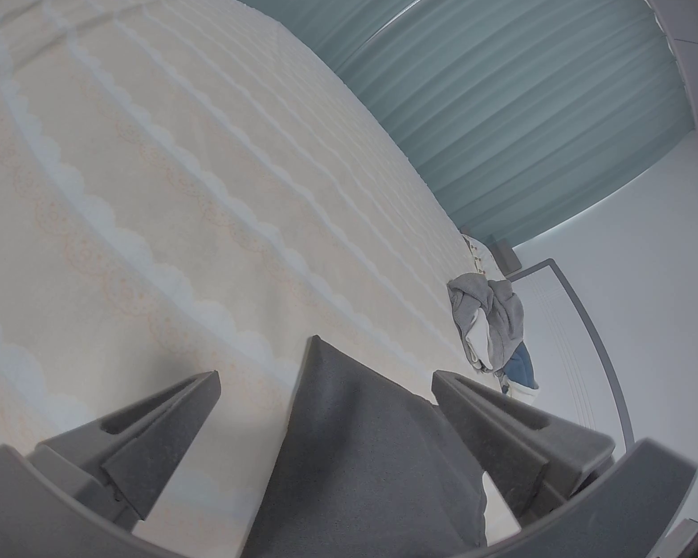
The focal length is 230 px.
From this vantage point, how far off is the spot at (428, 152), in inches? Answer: 50.5
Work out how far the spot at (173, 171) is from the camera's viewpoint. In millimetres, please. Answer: 116
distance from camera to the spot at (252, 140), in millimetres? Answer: 190
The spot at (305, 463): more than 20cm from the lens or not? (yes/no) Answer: no
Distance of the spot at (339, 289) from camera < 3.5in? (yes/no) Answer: no
